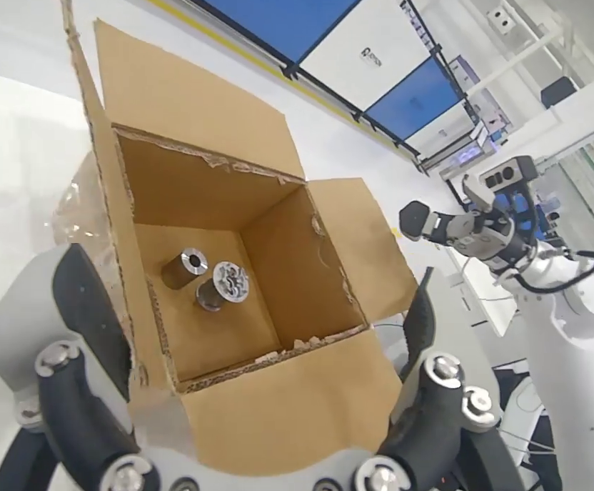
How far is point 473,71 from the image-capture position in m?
5.340

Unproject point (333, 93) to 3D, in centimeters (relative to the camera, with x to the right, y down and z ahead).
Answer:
(37.4, -159.6, 366.7)

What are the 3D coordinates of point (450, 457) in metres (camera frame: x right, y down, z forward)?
(0.031, 0.043, 0.071)

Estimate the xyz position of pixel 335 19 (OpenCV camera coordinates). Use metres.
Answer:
(0.321, -1.878, 2.886)

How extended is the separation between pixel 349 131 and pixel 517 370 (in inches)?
107.21

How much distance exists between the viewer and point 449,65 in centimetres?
391.0

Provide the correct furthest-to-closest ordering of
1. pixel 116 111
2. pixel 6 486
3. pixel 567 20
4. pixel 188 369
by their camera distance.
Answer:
pixel 567 20 > pixel 188 369 > pixel 116 111 > pixel 6 486

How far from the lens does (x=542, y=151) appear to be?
5.003 meters

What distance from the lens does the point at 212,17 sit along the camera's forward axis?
2457mm

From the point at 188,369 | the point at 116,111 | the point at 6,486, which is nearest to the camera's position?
the point at 6,486

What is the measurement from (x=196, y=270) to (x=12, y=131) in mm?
284

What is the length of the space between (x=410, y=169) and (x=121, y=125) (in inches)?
206.30

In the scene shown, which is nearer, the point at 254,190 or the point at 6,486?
the point at 6,486

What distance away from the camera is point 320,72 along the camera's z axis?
11.036ft

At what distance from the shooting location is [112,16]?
1.672 meters

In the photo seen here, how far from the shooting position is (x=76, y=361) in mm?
71

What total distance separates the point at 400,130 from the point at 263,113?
15.232 feet

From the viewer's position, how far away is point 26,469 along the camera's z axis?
0.064m

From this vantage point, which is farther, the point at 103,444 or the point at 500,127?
the point at 500,127

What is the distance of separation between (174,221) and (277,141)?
18.8cm

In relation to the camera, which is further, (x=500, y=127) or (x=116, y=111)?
(x=500, y=127)

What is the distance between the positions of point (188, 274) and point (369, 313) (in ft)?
0.798

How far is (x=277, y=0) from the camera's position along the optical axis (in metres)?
2.531
